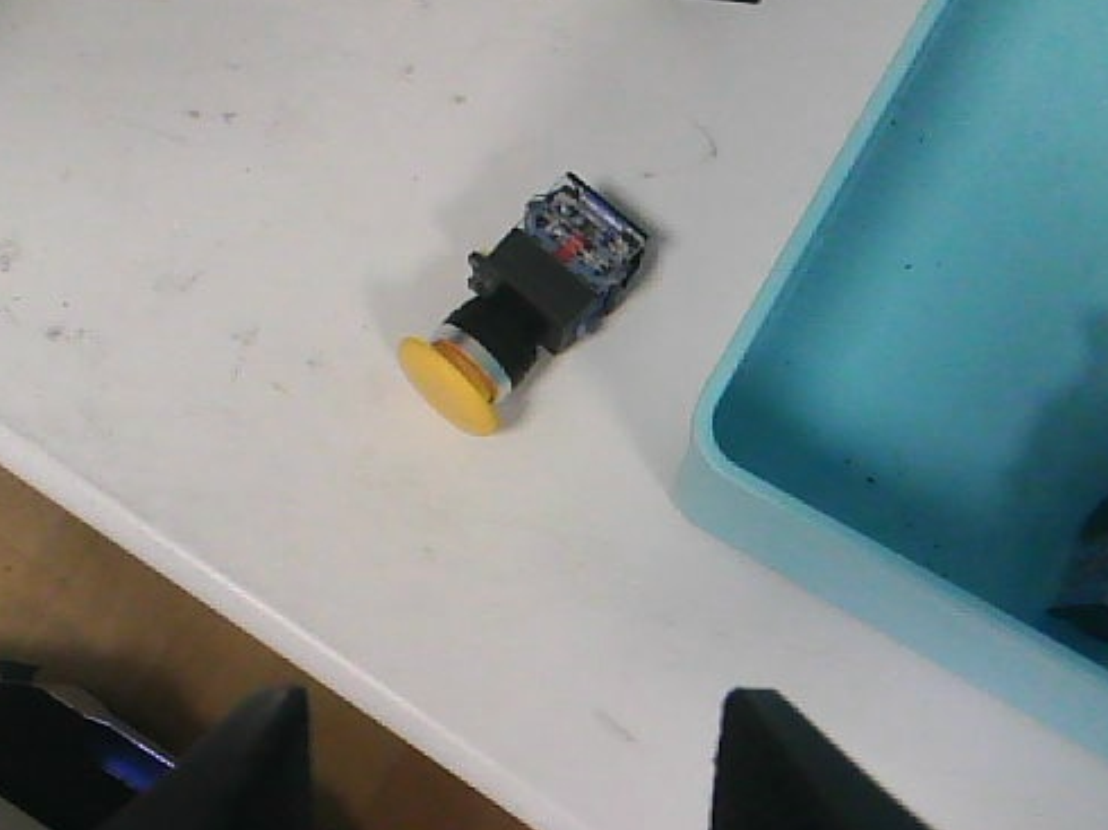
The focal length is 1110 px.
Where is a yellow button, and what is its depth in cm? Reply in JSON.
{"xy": [451, 385], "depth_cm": 31.5}
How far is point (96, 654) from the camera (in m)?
1.030
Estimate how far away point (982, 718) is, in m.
0.331
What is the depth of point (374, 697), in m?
0.331
